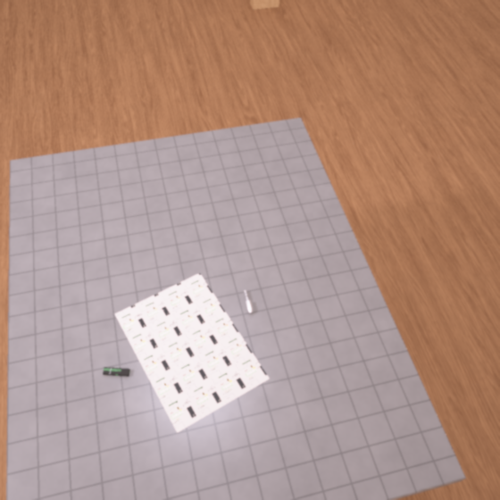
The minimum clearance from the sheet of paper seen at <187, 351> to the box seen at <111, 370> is 0.024 meters.
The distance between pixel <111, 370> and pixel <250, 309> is 0.316 meters.
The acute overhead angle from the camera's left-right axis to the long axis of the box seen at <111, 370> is 3 degrees.
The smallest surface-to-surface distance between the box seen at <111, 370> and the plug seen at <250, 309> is 0.276 meters.
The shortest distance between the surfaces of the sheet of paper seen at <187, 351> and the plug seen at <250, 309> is 0.042 meters.
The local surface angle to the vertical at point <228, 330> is 90 degrees.
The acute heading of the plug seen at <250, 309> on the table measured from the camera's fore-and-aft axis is 16 degrees.
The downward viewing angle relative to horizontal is 55 degrees.
